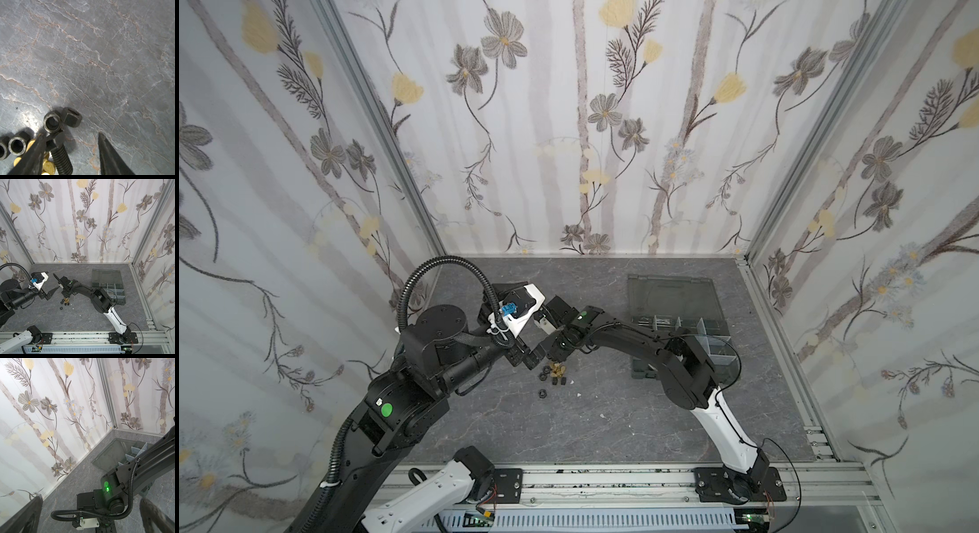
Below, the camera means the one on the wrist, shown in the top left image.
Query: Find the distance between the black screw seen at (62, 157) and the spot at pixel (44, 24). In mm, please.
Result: I'd say 142 millimetres.
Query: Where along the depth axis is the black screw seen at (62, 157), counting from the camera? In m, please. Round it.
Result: Close to 0.10 metres.
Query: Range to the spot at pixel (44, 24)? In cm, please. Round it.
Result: 11 centimetres from the camera.
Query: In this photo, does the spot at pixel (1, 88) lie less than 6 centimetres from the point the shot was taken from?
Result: No
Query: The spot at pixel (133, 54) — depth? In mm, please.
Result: The spot at pixel (133, 54) sits about 127 millimetres away.
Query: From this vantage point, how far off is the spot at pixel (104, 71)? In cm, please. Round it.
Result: Roughly 12 centimetres.
